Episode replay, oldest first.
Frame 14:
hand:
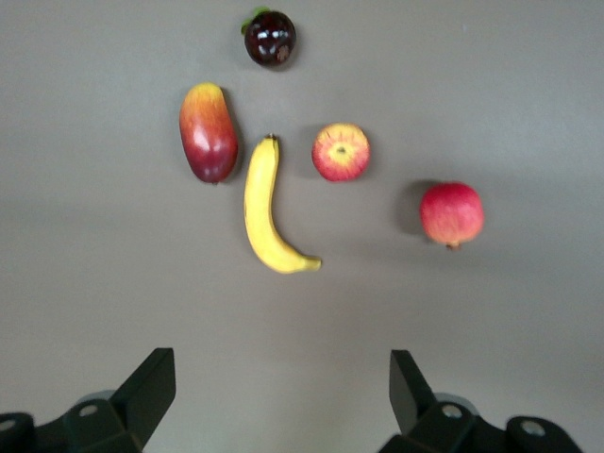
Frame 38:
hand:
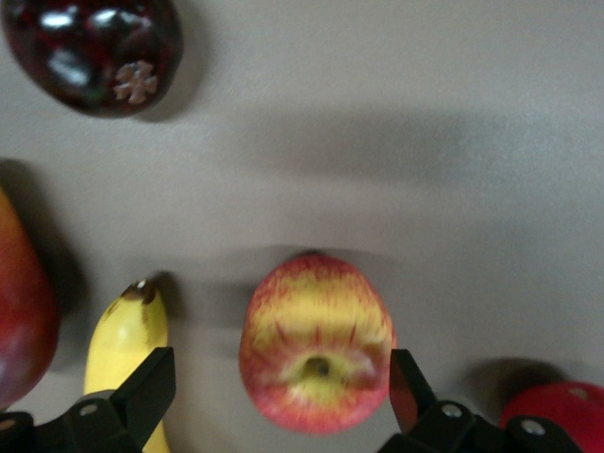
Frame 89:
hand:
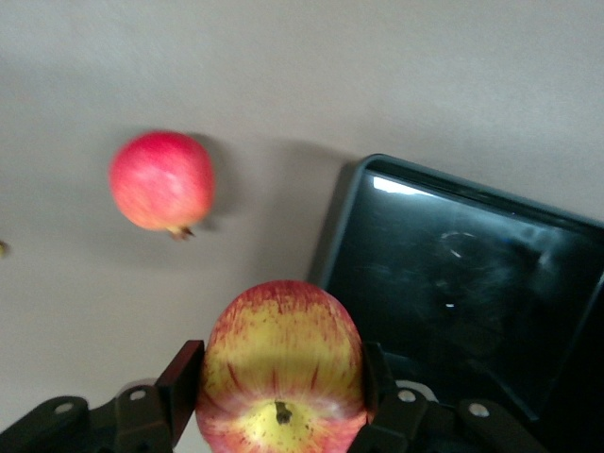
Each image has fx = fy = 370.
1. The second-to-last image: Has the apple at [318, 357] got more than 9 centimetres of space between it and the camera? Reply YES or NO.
YES
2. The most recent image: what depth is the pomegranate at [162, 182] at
Its depth is about 25.4 centimetres.
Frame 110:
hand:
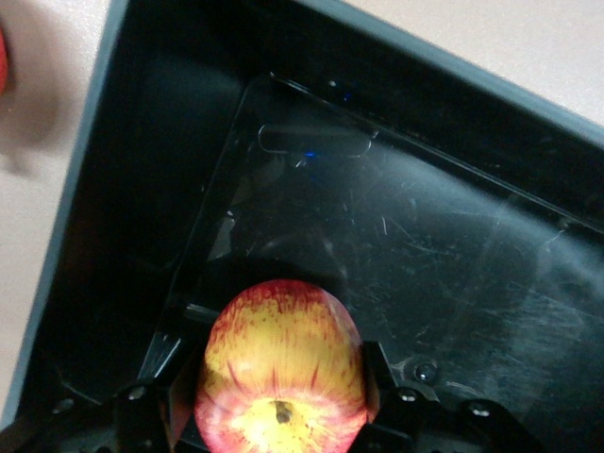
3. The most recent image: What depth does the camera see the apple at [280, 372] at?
Depth: 12.1 centimetres.
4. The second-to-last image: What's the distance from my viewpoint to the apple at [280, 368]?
I'd say 12.3 centimetres.
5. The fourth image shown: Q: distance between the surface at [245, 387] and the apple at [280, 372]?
About 1.3 centimetres, straight-line.
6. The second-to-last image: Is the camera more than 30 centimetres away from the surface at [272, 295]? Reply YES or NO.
NO
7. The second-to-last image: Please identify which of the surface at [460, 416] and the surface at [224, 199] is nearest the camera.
The surface at [460, 416].
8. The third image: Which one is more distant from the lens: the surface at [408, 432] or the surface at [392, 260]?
My answer is the surface at [392, 260].
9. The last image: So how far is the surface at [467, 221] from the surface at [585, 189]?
6.3 centimetres or so.
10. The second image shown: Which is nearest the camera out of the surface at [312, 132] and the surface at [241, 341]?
The surface at [241, 341], by the look of it.
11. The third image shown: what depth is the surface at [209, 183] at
Maybe 28.3 centimetres.
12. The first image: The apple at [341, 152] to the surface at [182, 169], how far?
~22.6 centimetres
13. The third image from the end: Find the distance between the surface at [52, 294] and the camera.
About 18.2 centimetres.
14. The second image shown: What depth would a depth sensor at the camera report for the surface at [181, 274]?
The depth is 20.2 centimetres.
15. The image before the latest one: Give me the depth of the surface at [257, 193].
33.4 centimetres.
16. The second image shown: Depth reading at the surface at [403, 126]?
Somewhere near 18.1 centimetres.
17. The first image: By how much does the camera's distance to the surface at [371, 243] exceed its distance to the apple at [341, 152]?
Roughly 9.4 centimetres farther from the camera.
